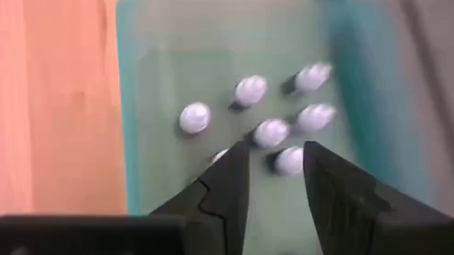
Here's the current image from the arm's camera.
**Question:** What is the depth value of the food coloring near x=269, y=132? (in millimeters)
**Answer:** 194

**Question:** I need the width of the food coloring near x=269, y=132. (in millimeters)
**Answer:** 18

